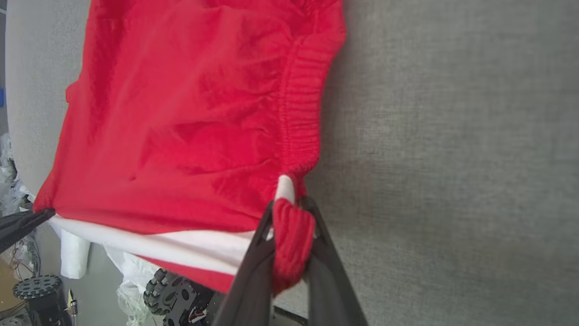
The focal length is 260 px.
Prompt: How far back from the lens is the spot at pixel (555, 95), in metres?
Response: about 0.091 meters

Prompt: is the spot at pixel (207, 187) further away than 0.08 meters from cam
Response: yes

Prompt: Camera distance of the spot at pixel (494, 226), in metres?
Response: about 0.101 meters

